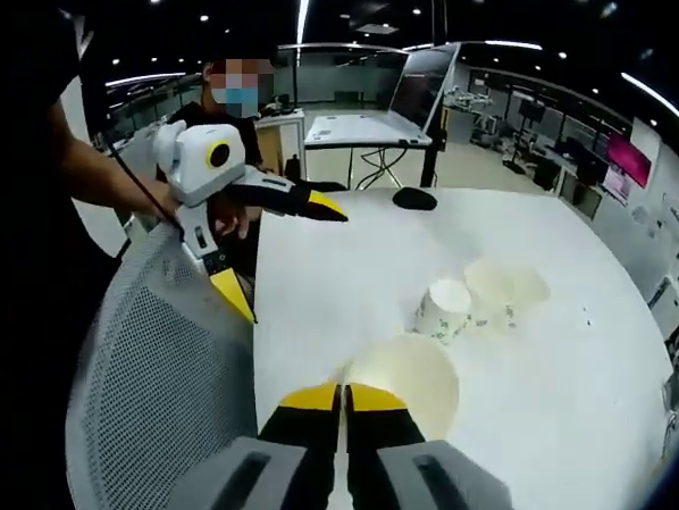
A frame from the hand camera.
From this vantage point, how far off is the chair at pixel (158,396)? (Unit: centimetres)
15.1 centimetres or so.
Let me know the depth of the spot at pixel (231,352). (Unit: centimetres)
The camera is 26.7 centimetres from the spot at pixel (231,352).
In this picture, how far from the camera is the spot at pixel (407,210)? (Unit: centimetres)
Somewhere near 51.5 centimetres.
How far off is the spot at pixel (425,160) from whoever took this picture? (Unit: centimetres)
Its depth is about 63.1 centimetres.
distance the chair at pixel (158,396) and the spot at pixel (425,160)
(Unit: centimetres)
Somewhere around 76.4 centimetres.
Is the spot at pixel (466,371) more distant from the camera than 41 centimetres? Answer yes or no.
no
